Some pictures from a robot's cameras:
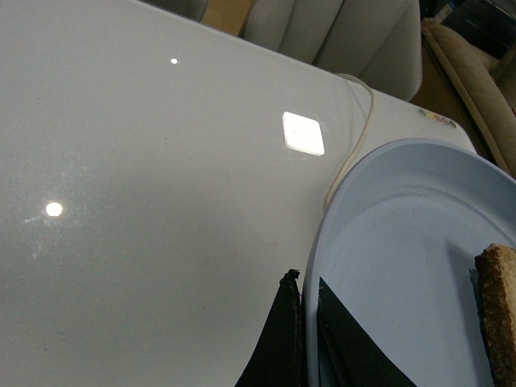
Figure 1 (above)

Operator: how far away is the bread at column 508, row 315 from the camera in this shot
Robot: 13.3 cm
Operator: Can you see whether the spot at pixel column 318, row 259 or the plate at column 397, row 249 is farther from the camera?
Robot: the plate at column 397, row 249
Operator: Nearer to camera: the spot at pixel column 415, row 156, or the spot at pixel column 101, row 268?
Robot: the spot at pixel column 415, row 156
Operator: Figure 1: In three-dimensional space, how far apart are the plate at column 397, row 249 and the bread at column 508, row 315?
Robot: 5.0 cm
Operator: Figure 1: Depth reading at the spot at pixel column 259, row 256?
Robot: 39.8 cm
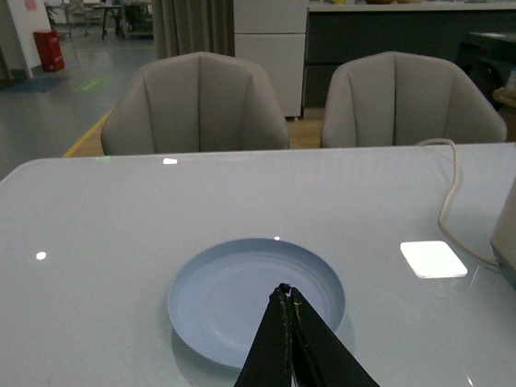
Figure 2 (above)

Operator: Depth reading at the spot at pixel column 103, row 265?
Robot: 49.1 cm
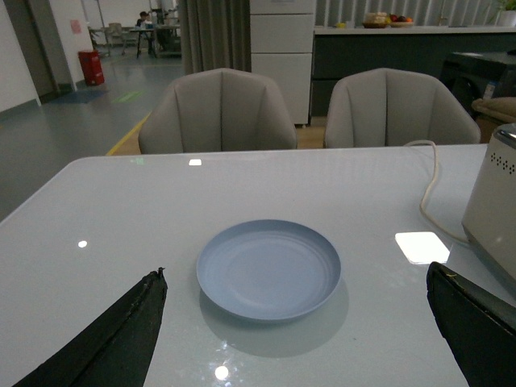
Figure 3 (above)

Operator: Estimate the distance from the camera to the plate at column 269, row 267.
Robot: 47.0 cm
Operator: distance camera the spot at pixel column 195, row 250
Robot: 51.0 cm
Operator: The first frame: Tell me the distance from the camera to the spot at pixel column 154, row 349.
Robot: 29.9 cm
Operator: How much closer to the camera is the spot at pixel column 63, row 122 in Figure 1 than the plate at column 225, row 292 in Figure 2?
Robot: 6.7 cm
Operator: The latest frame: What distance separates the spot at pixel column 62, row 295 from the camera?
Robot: 43.6 cm
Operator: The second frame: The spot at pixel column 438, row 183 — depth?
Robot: 70.1 cm
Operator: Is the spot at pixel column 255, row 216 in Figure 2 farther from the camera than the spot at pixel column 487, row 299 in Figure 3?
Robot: yes
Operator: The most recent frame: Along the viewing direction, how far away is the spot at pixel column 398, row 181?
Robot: 70.2 cm
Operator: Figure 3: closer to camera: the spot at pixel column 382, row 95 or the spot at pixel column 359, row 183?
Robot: the spot at pixel column 359, row 183
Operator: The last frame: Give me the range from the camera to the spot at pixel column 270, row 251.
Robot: 50.3 cm
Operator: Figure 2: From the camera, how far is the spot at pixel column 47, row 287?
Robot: 45.3 cm
